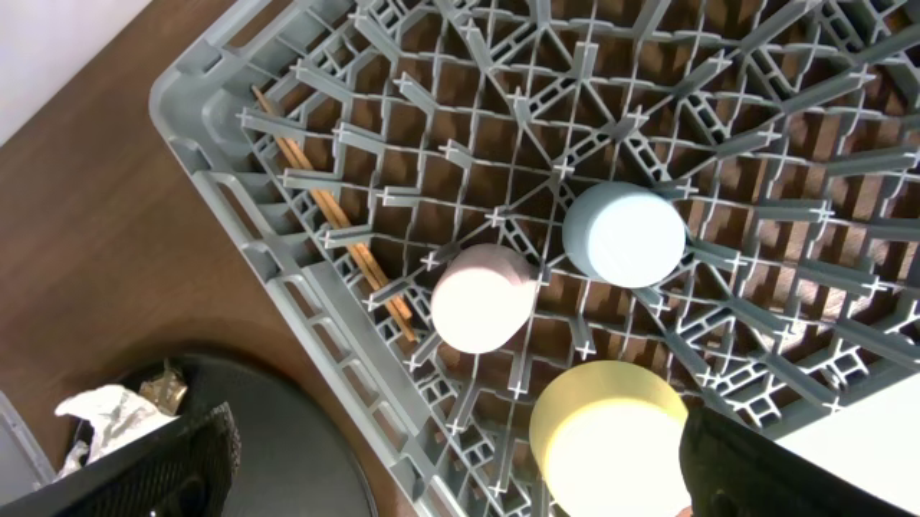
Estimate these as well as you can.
1. Judging by the camera image, is 'the gripper is not to the left of the light-blue cup' true or false?
False.
2. If the image gets a direction arrow showing which way the light-blue cup must move to reach the gripper, does it point right or left?
Left.
